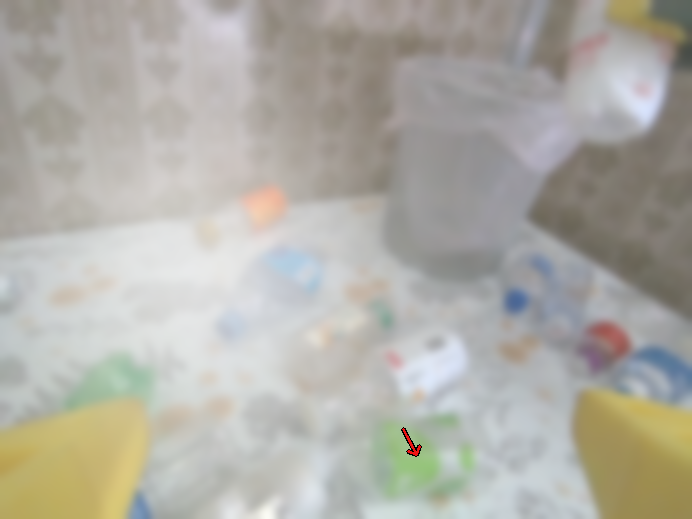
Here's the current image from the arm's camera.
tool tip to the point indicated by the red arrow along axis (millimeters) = 170
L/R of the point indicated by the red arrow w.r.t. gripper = right
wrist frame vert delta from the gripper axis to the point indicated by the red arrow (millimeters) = down 221
